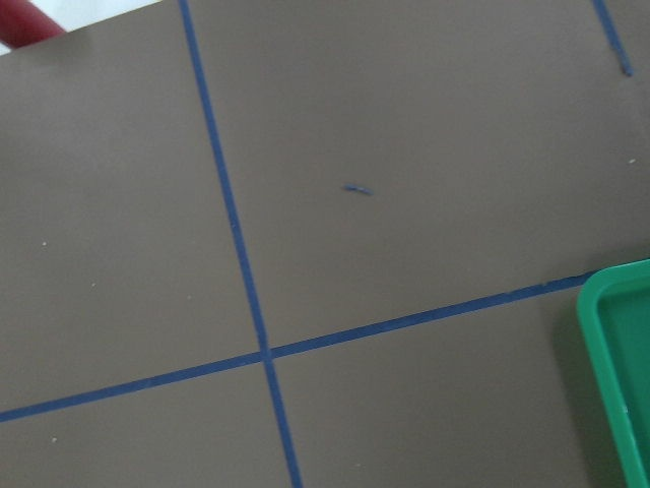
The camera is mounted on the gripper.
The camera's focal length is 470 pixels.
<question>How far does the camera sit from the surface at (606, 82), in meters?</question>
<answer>Approximately 0.446 meters.</answer>
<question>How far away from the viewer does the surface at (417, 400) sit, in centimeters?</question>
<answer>Approximately 43.4 centimeters.</answer>
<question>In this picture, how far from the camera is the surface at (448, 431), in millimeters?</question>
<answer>Approximately 427 millimeters.</answer>
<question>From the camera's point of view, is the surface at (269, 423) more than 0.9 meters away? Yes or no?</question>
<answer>No.</answer>
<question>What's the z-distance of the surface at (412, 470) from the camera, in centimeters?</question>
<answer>Approximately 42.8 centimeters.</answer>
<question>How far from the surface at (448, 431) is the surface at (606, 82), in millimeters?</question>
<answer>Approximately 359 millimeters.</answer>
